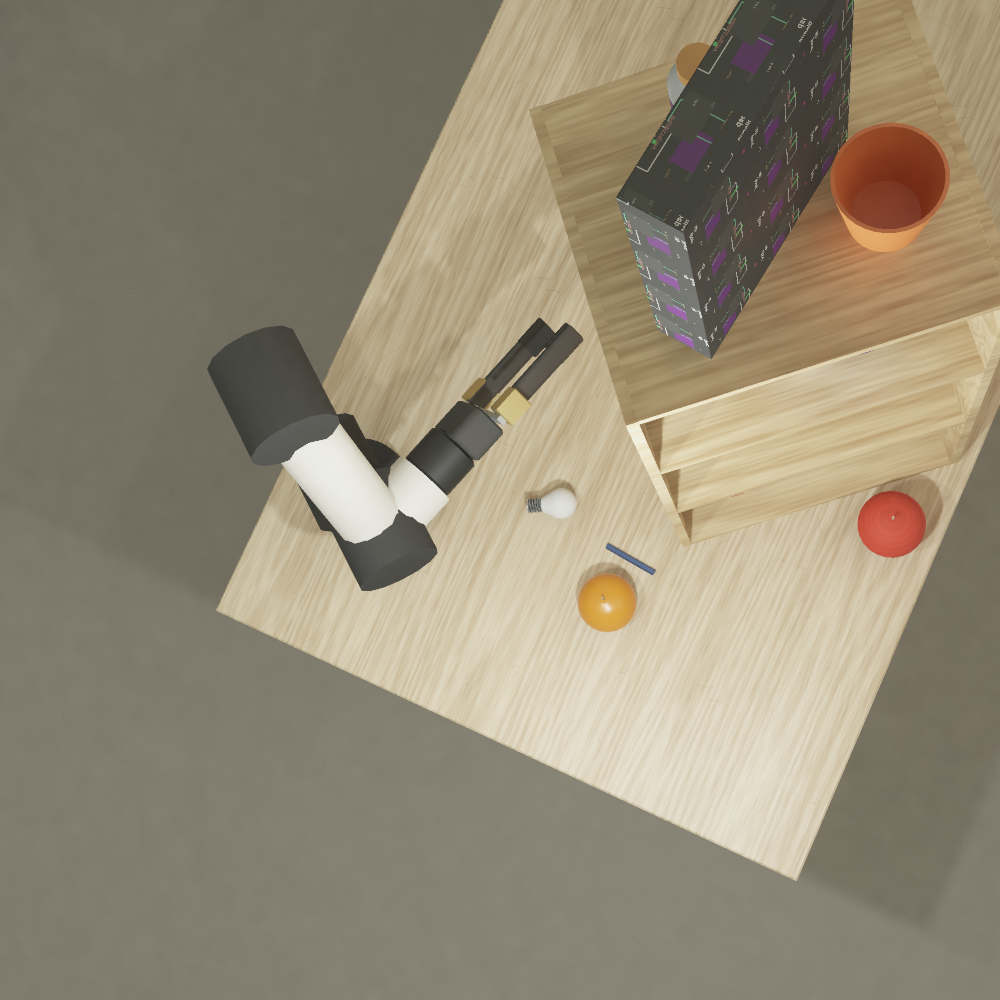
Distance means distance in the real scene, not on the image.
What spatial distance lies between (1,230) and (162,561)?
27.16 inches

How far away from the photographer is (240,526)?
2.80 meters

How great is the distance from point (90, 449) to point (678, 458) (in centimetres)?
166.7

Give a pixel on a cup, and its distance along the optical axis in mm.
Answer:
[889, 184], 1261 mm

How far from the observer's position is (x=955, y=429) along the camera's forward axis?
167.0cm

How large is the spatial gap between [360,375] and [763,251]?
2.580 feet

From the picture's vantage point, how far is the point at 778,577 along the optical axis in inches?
70.66

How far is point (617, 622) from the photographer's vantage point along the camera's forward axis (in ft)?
5.81

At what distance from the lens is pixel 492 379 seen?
1.74 meters

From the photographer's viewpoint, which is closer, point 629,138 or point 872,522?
point 629,138

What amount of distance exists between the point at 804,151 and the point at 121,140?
2.05m

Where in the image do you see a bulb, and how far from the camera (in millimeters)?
(554, 504), 1821 millimeters

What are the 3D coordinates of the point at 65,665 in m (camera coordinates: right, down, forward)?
(-0.729, 0.278, 2.809)

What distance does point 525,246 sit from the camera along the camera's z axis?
1918 millimetres

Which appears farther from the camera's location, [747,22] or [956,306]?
[956,306]

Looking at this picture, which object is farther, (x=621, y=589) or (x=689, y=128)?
(x=621, y=589)

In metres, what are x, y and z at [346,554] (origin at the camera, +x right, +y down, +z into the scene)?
(-0.153, 0.054, 1.669)

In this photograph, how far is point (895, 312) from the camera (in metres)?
1.25

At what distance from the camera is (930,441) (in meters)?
1.78
